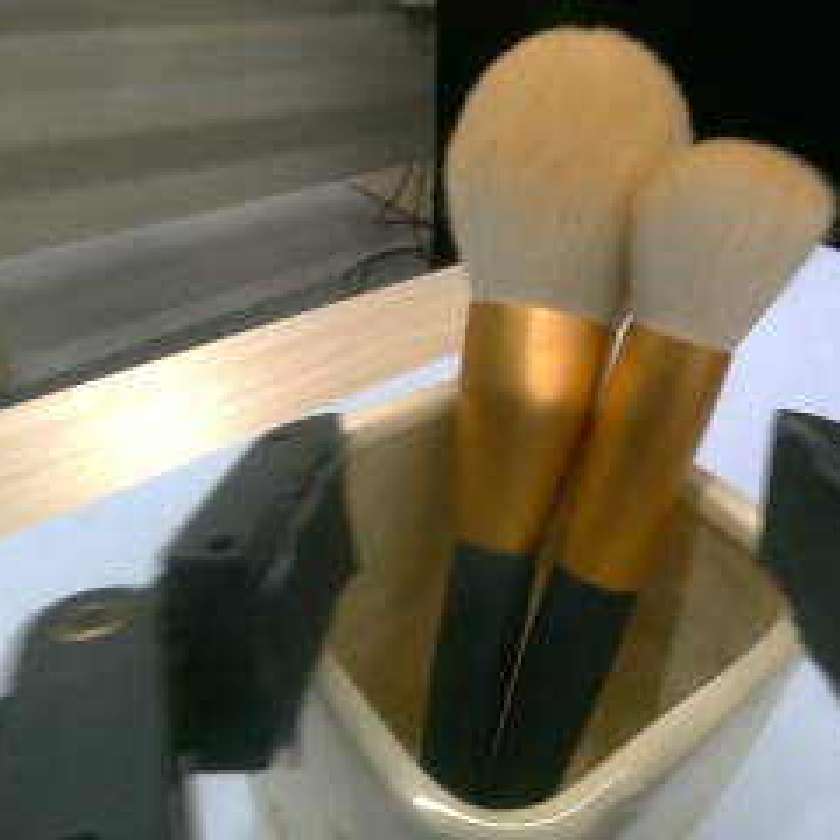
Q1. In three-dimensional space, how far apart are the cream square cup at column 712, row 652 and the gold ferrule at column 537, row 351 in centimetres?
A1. roughly 6.7cm

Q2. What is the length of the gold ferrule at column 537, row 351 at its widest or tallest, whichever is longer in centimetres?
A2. I'd guess 4.5cm.

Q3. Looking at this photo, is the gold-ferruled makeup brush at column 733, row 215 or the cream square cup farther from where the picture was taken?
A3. The cream square cup lies farther out.

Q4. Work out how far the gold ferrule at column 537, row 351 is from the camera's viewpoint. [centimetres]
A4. About 13.8cm.

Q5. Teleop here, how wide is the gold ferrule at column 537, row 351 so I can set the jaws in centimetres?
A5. Just about 2.3cm.

